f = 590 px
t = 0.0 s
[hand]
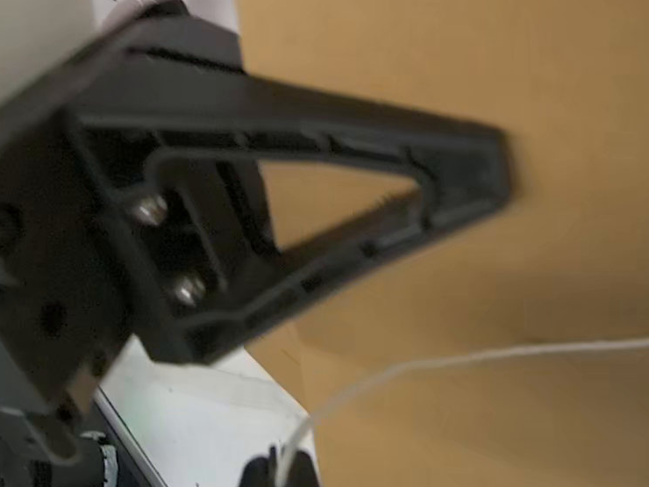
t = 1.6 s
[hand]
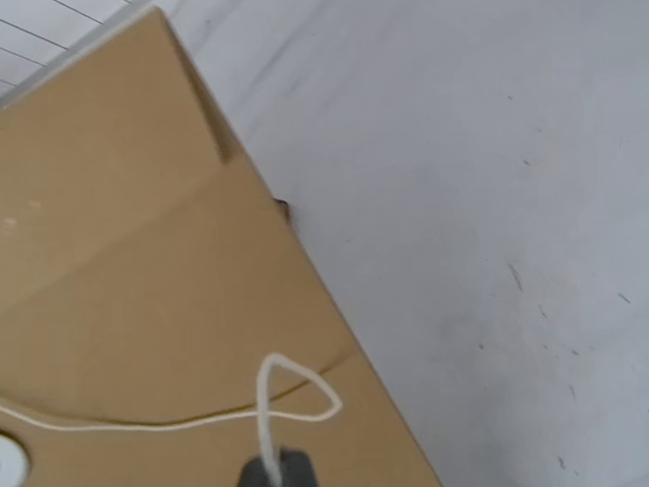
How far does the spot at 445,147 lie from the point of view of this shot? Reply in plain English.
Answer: The image puts the spot at 445,147 at a depth of 37.3cm.
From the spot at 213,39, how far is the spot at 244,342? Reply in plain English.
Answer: The Euclidean distance from the spot at 213,39 to the spot at 244,342 measures 40.9cm.
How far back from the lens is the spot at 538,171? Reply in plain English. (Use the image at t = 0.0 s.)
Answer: In camera coordinates, the spot at 538,171 has a depth of 11.3cm.
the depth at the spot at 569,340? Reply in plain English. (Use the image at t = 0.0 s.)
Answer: The image puts the spot at 569,340 at a depth of 13.7cm.
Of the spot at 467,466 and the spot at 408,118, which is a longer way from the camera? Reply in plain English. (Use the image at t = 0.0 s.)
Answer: Ranking the spot at 467,466 and the spot at 408,118 by depth, the farther comes out as the spot at 467,466.
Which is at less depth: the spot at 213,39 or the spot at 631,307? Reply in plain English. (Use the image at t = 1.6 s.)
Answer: Looking at the spot at 213,39 and the spot at 631,307, what sits nearer the lens is the spot at 631,307.
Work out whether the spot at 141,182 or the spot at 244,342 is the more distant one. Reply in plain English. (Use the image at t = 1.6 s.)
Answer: Of the pair the spot at 141,182 and the spot at 244,342, the one farther out is the spot at 244,342.
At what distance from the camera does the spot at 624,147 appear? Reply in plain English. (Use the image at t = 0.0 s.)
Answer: The spot at 624,147 is at a depth of 10.5cm.
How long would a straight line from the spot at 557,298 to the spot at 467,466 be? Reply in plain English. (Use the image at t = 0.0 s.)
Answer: The Euclidean distance from the spot at 557,298 to the spot at 467,466 measures 6.3cm.
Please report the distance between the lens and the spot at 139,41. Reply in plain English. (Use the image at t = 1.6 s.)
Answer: From the lens, the spot at 139,41 is about 14.3cm away.
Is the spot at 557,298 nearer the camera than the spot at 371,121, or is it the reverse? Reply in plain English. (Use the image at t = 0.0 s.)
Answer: Comparing the spot at 557,298 with the spot at 371,121, the nearer to the camera is the spot at 371,121.
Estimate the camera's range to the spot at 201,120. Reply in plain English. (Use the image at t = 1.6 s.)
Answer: The range from the camera to the spot at 201,120 is 15.2cm.
